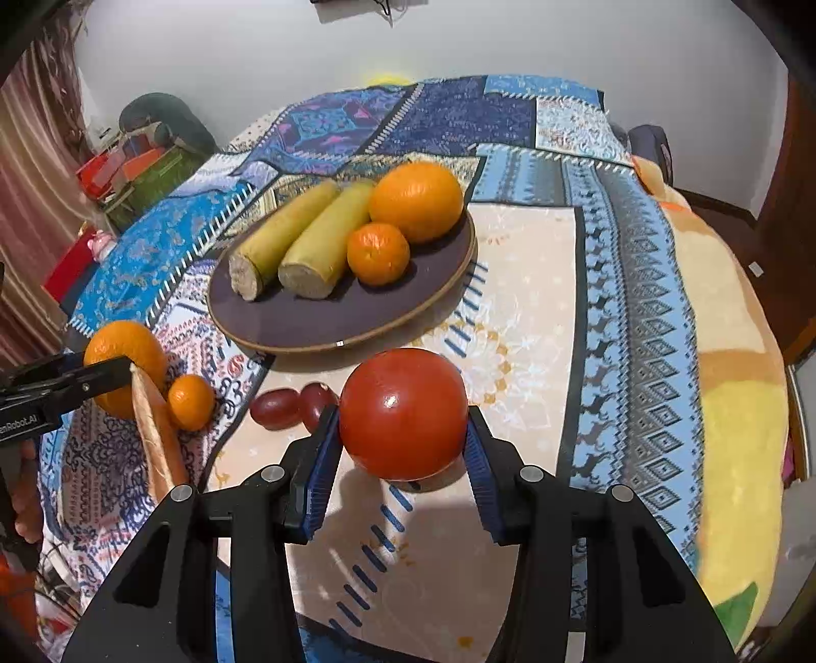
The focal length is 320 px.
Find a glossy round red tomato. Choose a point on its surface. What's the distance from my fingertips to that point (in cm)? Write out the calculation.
Where the fingertips would meet: at (401, 424), depth ≈ 12.9 cm
Glossy round red tomato: at (403, 404), depth ≈ 9.6 cm
Forward = object depth - fingertip depth = 9.6 - 12.9 = -3.3 cm
Right of the fingertips ≈ 0.0 cm
Down from the fingertips ≈ -1.6 cm
Distance = √(forward² + right² + down²) = √((-3.3)² + 0.0² + (-1.6)²) = 3.7 cm
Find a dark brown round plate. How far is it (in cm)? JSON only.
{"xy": [279, 323], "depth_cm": 18.3}
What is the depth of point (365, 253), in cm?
17.3
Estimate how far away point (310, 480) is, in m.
0.075
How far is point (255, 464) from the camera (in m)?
0.142
